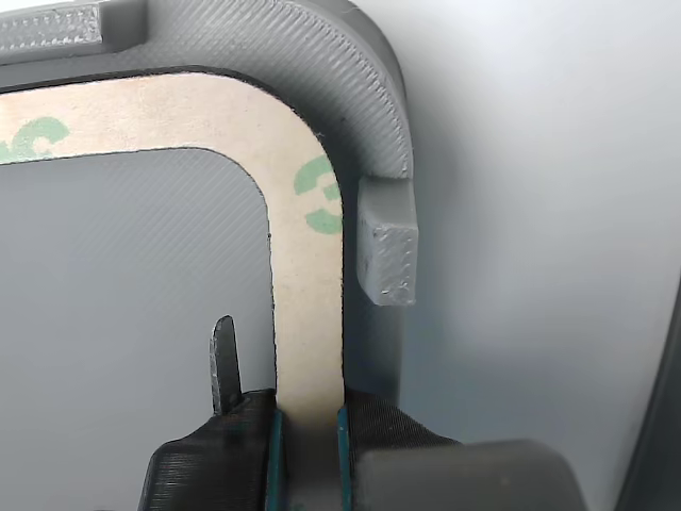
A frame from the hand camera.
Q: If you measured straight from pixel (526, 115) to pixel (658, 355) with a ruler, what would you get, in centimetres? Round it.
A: Best guess: 8 cm.
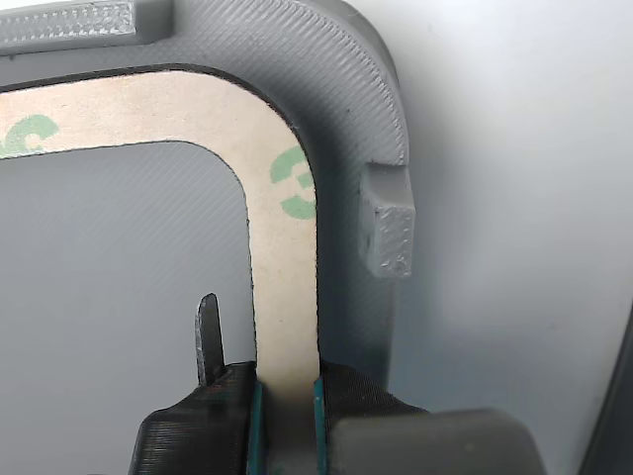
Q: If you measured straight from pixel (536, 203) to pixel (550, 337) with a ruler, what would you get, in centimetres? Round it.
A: Best guess: 5 cm.
